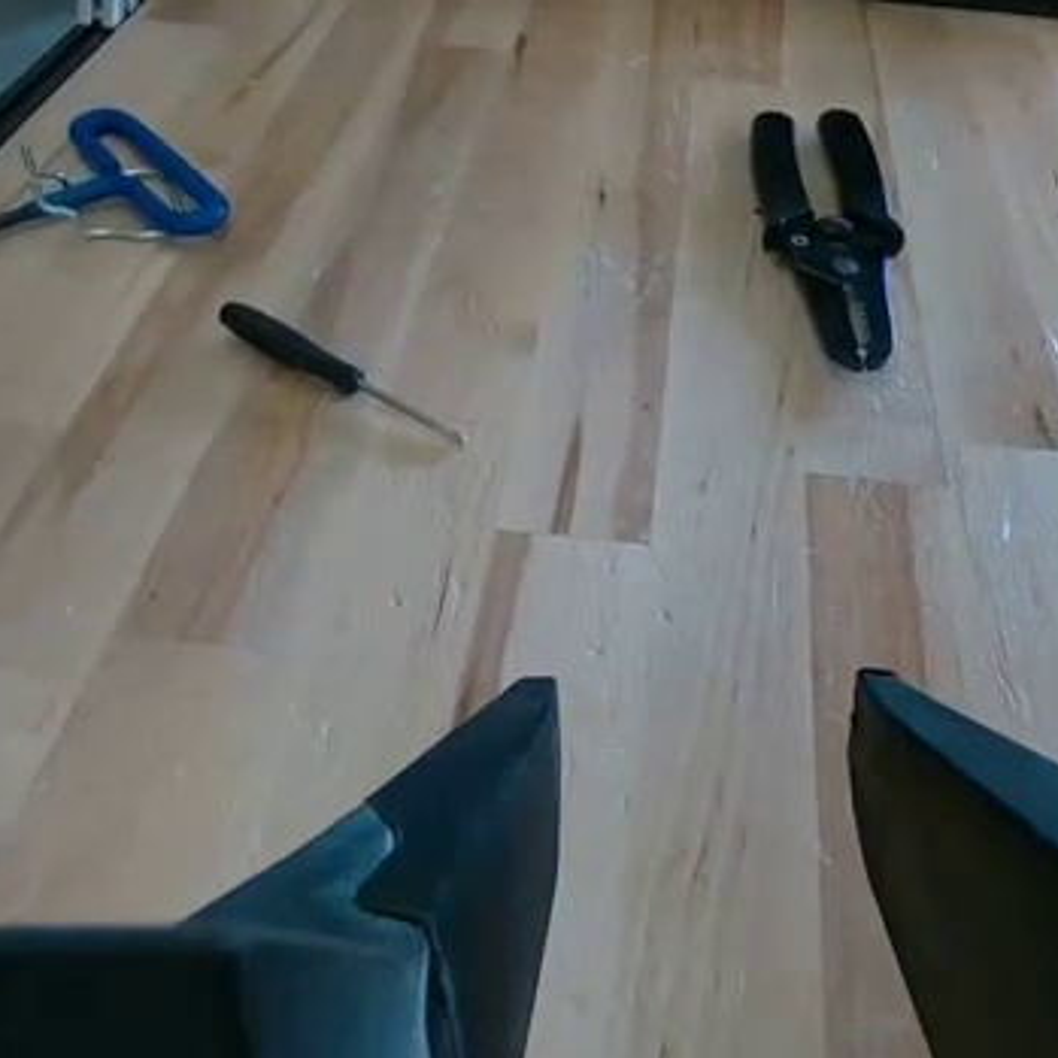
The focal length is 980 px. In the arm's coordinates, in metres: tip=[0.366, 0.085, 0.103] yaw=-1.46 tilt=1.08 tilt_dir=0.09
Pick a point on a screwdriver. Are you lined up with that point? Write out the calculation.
Screwdriver: pixel (274, 338)
Spot straight below the gripper: (649, 1022)
Error right in the picture ≈ -0.117 m
Error up in the picture ≈ 0.196 m
Picture right, in the arm's axes = (cos(yaw), sin(yaw)) = (cos(-1.46), sin(-1.46)) = (0.111, -0.994)
Picture up, in the arm's axes = (-sin(yaw), cos(yaw)) = (0.994, 0.111)
Move = error right × picture right + error up × picture up = -0.117 × (0.111, -0.994) + 0.196 × (0.994, 0.111) = (0.182, 0.138) m
Goal = tip + move = (0.366, 0.085) + (0.182, 0.138) = (0.548, 0.223) m
Length of the move = √(0.182² + 0.138²) = 0.228 m
Lined up (within 0.02 m)? 0.228 ≥ 0.02, so no
